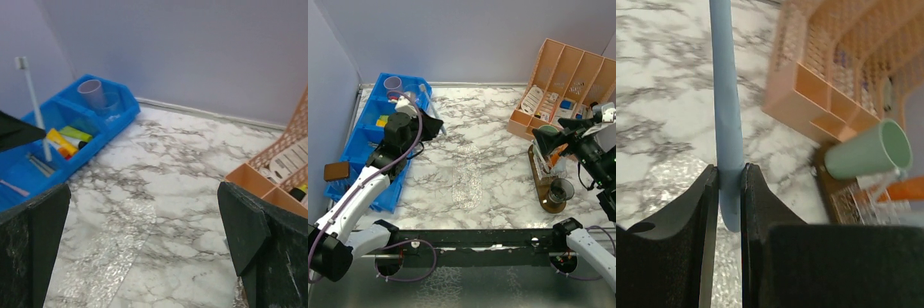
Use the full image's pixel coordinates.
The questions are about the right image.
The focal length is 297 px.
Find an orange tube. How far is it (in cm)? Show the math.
Pixel: (914, 187)
Opposite edges: (913, 177), (914, 200)
Size in the image = √((914 - 913)² + (200 - 177)²) = 23 px
Actual size ≈ 3.7 cm
Depth = focal length × actual size / size in the image = 297 × 3.7 / 23 = 47.8 cm
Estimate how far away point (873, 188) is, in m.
0.479
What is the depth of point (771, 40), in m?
0.633
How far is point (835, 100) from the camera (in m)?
0.570
